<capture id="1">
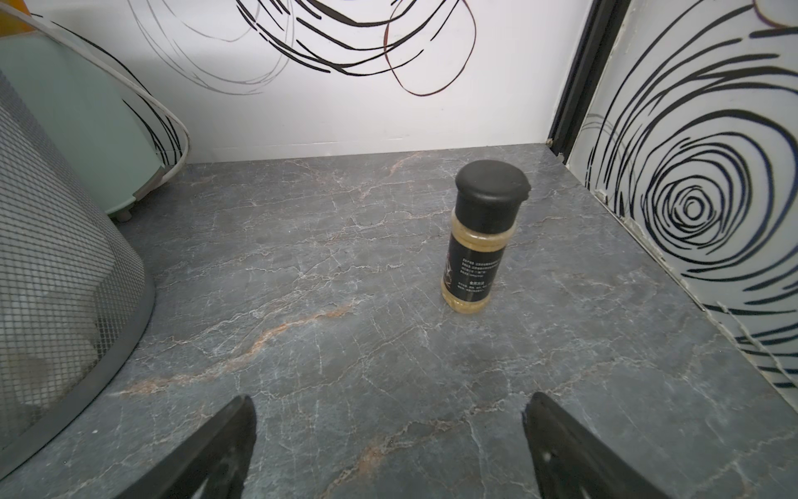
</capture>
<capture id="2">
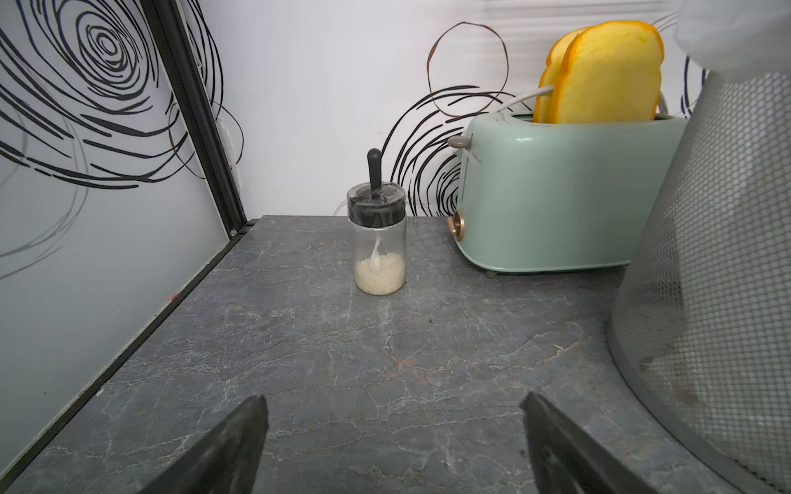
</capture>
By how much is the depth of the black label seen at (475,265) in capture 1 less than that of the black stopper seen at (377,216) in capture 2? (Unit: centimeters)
8.5
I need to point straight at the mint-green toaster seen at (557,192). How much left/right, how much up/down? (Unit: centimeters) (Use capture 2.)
16.5 right; 1.2 up
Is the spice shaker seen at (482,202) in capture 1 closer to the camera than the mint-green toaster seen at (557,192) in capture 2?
Yes.
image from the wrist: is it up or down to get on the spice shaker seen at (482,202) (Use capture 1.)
up
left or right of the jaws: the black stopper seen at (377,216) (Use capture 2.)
left
